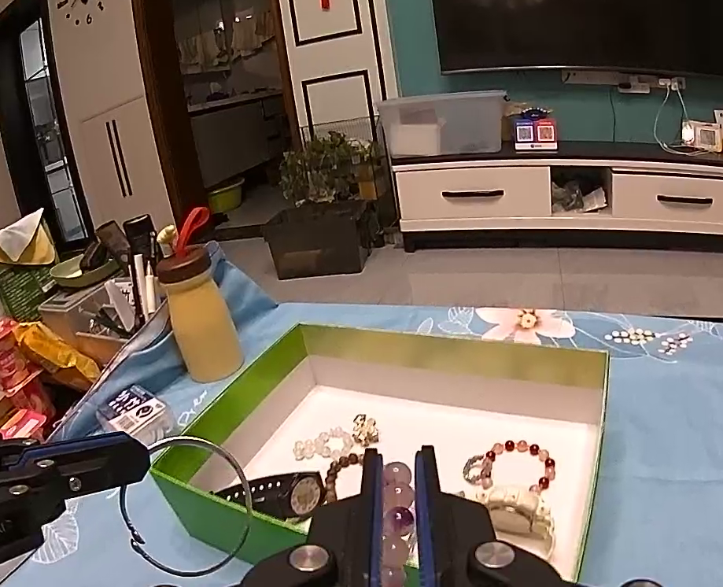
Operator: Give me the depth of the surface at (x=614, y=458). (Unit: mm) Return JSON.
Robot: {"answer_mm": 315}
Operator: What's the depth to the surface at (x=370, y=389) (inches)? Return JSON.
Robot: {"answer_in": 17.3}
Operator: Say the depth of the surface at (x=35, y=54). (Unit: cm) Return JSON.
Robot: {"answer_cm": 289.1}
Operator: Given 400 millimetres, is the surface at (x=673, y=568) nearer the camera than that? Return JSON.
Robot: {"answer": true}
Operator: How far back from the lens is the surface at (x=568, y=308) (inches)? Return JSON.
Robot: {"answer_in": 55.8}
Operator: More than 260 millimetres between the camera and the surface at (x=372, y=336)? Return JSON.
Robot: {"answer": true}
